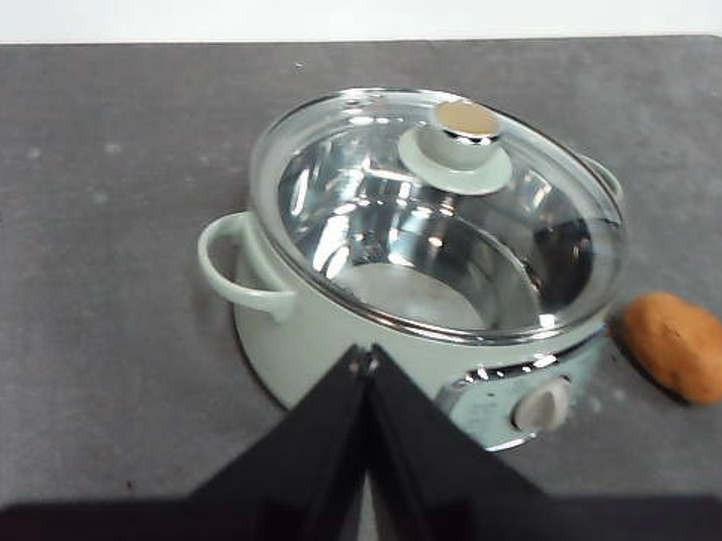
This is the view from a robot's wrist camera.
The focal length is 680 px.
- If held right in front of the wrist camera, which would block less of the view, the lid or the orange-brown oval potato?
A: the lid B: the orange-brown oval potato
- B
- To describe the orange-brown oval potato compared to the lid in real life, which word is inaccurate, smaller or bigger?
A: bigger B: smaller
- A
- Scanning the image left to right, which of the lid or the orange-brown oval potato would the arm reach last?
A: the lid B: the orange-brown oval potato
- B
- In the image, which direction should the lid be nudged to increase its distance from the orange-brown oval potato, left or right?
A: right B: left
- B
- If you index the photo as a matrix with rows counted from the top, does the lid sit in a later row than the orange-brown oval potato?
A: no B: yes
- A
